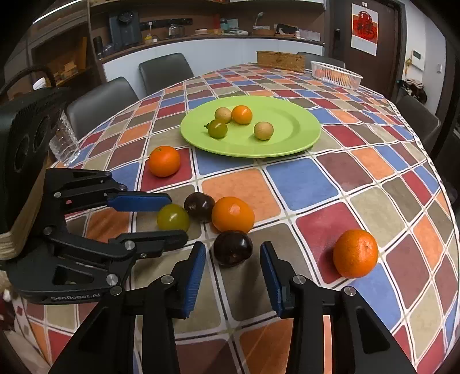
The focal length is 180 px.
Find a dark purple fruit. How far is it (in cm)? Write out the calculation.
Pixel: (232, 246)
Opposite edges: (213, 249), (252, 247)
Apparent size = sqrt((252 - 213)^2 + (249 - 247)^2) = 39 px
Real size ≈ 2.8 cm
Distance from the camera = focal length * real size / apparent size = 180 * 2.8 / 39 = 12.9 cm
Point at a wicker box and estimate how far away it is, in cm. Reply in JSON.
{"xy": [286, 61], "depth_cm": 67.8}
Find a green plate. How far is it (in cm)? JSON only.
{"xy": [297, 129], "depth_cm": 24.7}
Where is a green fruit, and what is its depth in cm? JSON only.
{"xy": [171, 217], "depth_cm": 14.0}
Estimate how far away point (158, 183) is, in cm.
20.0
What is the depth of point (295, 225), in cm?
15.4
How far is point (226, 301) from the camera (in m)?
0.115
